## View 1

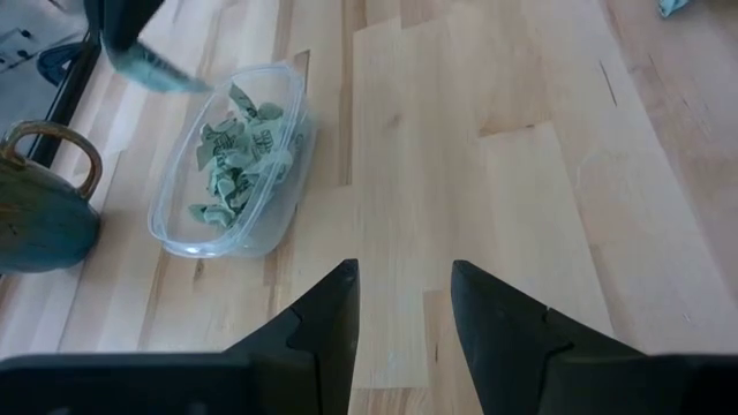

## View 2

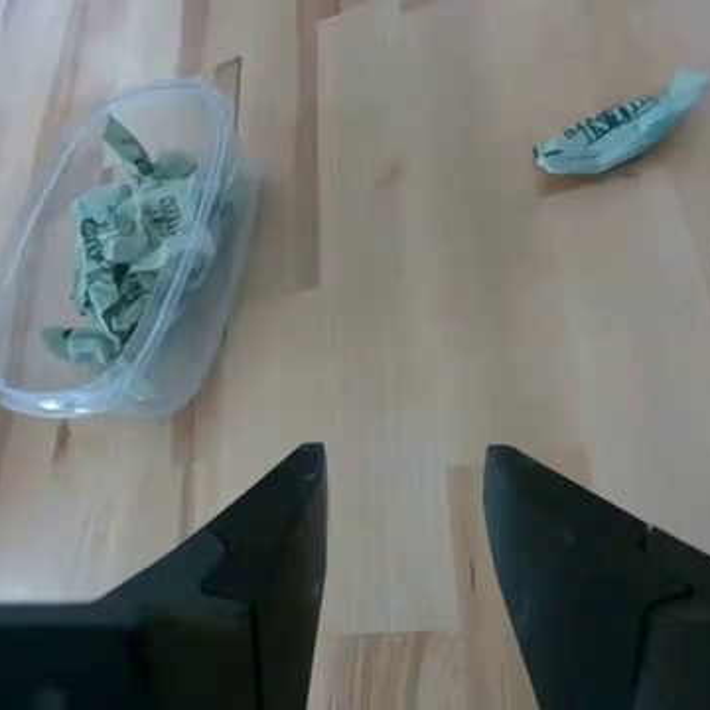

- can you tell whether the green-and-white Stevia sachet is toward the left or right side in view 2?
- right
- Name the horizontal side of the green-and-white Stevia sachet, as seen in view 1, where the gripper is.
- right
